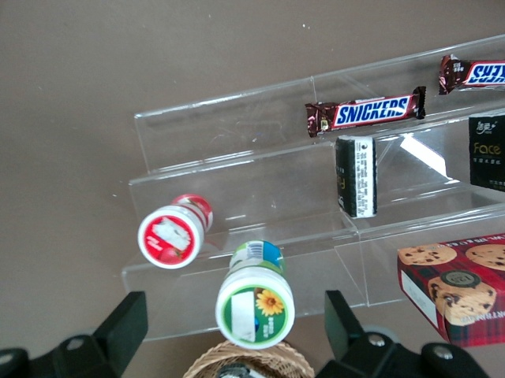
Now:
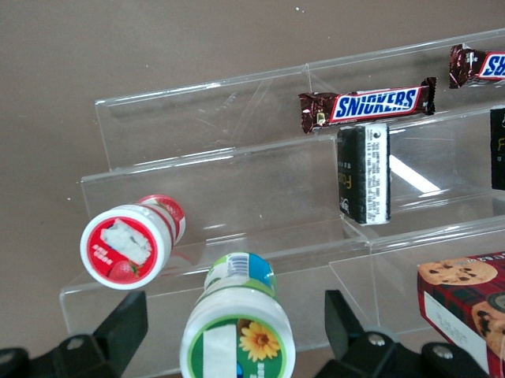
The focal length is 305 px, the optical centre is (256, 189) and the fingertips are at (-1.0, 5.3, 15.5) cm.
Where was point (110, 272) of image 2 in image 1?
[161, 256]
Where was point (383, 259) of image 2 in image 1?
[375, 244]
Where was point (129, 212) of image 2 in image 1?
[172, 211]
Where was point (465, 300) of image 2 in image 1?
[425, 276]
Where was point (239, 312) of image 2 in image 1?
[255, 283]
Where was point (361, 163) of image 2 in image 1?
[352, 169]
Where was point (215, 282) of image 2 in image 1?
[238, 263]
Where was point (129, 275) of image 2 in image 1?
[174, 258]
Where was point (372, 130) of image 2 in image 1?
[360, 143]
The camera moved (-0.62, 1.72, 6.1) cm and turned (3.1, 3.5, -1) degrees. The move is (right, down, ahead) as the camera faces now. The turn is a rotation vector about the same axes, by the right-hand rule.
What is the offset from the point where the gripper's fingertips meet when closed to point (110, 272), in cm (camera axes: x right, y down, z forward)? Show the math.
In image 1: (161, 256)
Lens distortion: small
Without the rotation = (161, 256) rotated by (-3.1, -3.5, 1) degrees = (137, 273)
Disparity in x = 137 - 110 = 27 px
Pixels from centre = 137 - 256 = -119 px
Depth = (focal length × move right - pixels from centre × move ahead) / disparity = (305 × (-0.62) - (-119) × 6.1) / 27 = (-189.1 - (-725.9)) / 27 = 536.8 / 27 = 19.9 cm
Right of the camera = (x - centre x) × depth / focal length = (110 - 256) × 19.9 / 305 = -9.5 cm
Down from the camera = (y - centre y) × depth / focal length = (272 - 189) × 19.9 / 305 = 5.4 cm
From the fingertips = (right, down, depth) - fingertips = (-9.5, 5.4, 19.9) - (-1.0, 5.3, 15.5) = (-8.5, 0.1, 4.4) cm
Between the fingers? no
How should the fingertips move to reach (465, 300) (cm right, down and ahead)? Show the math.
In image 1: (425, 276)
Lens distortion: small
Without the rotation = (425, 276) rotated by (-3.1, -3.5, 1) degrees = (402, 294)
Disparity in x = 402 - 465 = -63 px
Pixels from centre = 402 - 256 = 146 px
Depth = (focal length × move right - pixels from centre × move ahead) / disparity = (305 × (-0.62) - 146 × 6.1) / (-63) = (-189.1 - 890.6) / (-63) = -1079.7 / (-63) = 17.1 cm
Right of the camera ≈ 11.9 cm
Down from the camera ≈ 6.3 cm
From the fingertips = (right, down, depth) - fingertips = (11.9, 6.3, 17.1) - (-1.0, 5.3, 15.5) = (12.9, 1.0, 1.6) cm
Between the fingers? no
